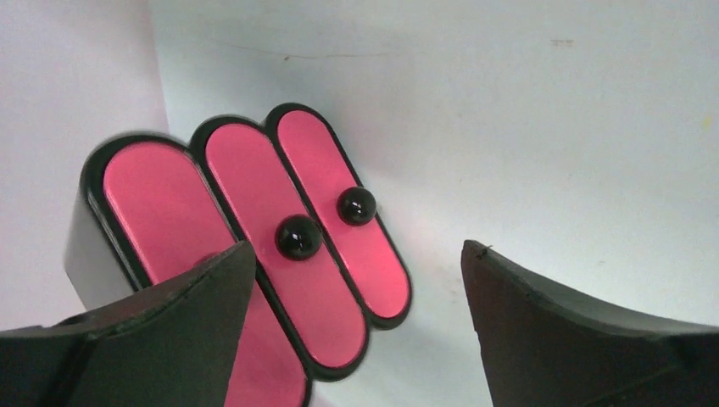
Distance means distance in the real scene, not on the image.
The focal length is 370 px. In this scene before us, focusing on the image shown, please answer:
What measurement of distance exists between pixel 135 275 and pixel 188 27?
0.322 meters

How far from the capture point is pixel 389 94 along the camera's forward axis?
0.264 meters

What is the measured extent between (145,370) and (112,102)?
0.501 meters

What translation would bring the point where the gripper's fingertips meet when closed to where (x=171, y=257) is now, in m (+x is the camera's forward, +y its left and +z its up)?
(0.041, 0.098, -0.010)

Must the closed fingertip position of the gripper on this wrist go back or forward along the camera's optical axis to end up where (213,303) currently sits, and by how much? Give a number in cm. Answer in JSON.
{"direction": "back", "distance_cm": 4.2}

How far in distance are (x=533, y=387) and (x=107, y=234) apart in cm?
19.7

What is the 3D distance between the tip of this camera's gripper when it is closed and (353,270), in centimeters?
12.5

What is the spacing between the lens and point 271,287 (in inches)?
8.72

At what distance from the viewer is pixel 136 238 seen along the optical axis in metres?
0.184

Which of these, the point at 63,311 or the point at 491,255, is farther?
the point at 63,311

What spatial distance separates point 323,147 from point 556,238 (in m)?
0.179

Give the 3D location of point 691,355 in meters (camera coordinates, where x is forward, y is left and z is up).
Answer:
(0.047, -0.043, -0.020)

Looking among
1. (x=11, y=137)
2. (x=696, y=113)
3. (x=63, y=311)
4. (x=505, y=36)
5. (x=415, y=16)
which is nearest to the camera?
(x=696, y=113)

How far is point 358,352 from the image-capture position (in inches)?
9.74

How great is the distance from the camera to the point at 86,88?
0.432 meters

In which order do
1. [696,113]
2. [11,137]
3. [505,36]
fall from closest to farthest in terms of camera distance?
[696,113] → [505,36] → [11,137]

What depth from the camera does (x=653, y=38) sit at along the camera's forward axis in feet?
0.543

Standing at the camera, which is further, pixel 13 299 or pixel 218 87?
pixel 13 299

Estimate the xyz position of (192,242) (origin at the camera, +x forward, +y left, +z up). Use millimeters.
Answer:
(200, 93, -21)

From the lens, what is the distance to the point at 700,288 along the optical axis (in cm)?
18.8

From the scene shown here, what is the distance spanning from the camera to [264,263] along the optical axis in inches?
8.78

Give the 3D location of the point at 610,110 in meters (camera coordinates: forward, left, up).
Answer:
(0.185, -0.128, 0.048)

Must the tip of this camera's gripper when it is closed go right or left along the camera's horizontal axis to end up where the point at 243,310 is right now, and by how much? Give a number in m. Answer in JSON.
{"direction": "left", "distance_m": 0.043}

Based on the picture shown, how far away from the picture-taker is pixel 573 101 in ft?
0.636

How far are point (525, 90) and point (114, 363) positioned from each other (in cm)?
21.9

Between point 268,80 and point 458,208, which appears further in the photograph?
point 268,80
